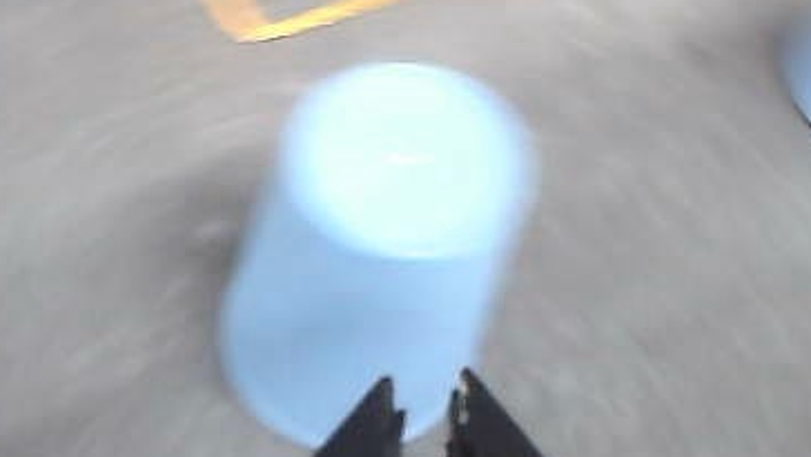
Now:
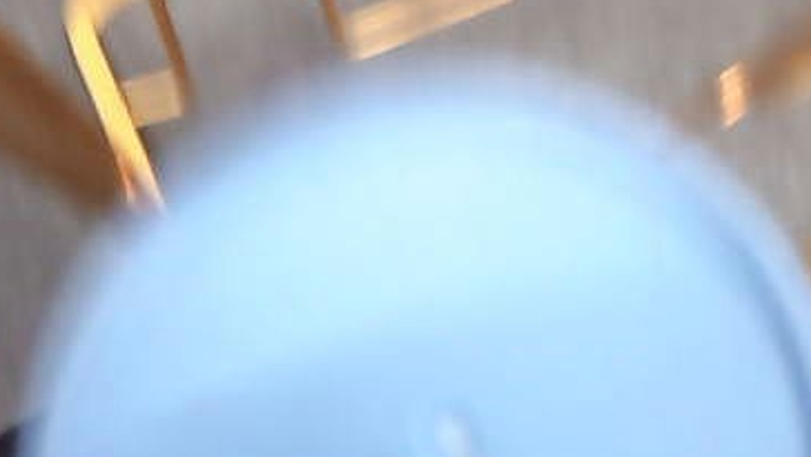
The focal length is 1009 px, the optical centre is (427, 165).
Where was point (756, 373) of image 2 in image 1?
moved
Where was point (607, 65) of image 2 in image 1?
out of view
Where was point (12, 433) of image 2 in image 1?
on the gripper
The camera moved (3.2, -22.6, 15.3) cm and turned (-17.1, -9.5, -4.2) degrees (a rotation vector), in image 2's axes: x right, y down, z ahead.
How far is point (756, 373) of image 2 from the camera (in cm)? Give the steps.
Match in image 1: it moved, so can't triangulate
Depth by eye ≈ 7.6 cm
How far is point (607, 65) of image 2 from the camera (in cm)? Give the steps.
Match in image 1: out of view, so can't triangulate
Depth by eye ≈ 23.3 cm
